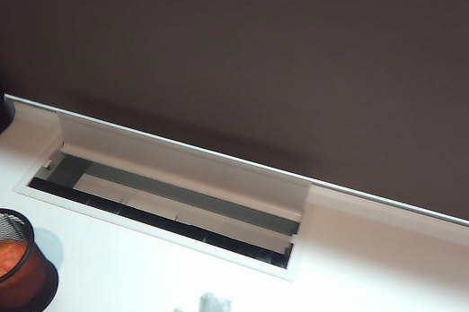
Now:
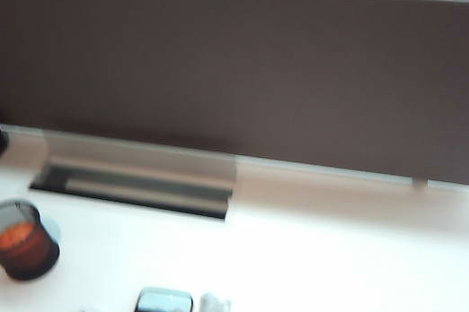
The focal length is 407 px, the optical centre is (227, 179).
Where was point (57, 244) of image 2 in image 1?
[55, 272]
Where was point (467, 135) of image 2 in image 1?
out of view
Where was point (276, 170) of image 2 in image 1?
[359, 201]
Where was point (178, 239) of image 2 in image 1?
[221, 286]
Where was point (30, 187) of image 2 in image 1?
[31, 186]
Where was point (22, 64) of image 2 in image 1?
[37, 17]
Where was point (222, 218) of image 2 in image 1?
[283, 266]
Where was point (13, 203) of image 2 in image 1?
[1, 214]
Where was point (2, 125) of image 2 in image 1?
[7, 96]
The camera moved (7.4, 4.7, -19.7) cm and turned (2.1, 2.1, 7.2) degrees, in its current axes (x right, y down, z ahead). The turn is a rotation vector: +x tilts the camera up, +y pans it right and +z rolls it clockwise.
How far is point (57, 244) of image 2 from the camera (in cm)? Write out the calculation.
Match in image 1: (55, 272)
Lens distortion: small
Without the rotation = (55, 272) rotated by (-2.1, -2.1, -7.2) degrees = (50, 312)
Parallax in y = 312 − 244 = 68 px
Pixels from centre = 312 − 179 = 133 px
Depth = (focal length × move down − pixels from centre × move ahead) / parallax = (407 × 4.7 − 133 × (-19.7)) / 68 = (1912.9 − (-2620.1)) / 68 = 4533 / 68 = 66.7 cm
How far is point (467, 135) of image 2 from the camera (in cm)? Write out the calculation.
Match in image 1: out of view, so can't triangulate
Estimated depth ≈ 60.8 cm
